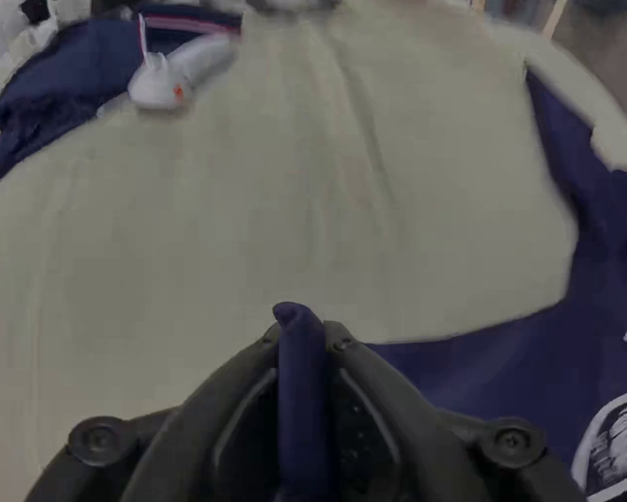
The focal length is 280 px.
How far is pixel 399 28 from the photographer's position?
0.349 m

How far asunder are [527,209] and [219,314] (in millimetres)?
270

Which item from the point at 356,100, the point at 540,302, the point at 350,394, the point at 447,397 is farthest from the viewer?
the point at 356,100

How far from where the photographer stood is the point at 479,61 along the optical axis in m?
0.329

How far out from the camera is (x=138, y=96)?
20.5 centimetres

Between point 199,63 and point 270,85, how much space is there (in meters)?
0.088

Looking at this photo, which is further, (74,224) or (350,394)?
(74,224)

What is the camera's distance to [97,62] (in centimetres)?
19.5

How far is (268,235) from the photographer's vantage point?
184 millimetres

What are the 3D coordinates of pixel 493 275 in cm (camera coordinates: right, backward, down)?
(13.5, -18.4, 2.2)

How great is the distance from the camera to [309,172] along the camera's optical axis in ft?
0.680

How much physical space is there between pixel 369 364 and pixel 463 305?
0.125 meters

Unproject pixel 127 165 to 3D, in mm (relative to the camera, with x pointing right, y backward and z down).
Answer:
(-161, -199, -68)

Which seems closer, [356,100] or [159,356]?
[159,356]

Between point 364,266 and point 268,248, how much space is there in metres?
0.063

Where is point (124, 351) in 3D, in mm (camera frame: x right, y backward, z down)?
(-116, -144, 67)

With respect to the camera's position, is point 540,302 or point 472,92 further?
point 472,92

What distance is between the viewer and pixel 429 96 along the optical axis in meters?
0.263

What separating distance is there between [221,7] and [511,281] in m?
0.569

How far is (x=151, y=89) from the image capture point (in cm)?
20.7

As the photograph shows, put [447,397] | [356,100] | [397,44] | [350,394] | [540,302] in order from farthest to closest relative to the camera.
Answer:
[397,44] > [356,100] > [540,302] > [447,397] > [350,394]

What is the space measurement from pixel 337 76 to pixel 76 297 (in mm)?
320

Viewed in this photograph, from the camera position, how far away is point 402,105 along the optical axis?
25.1cm
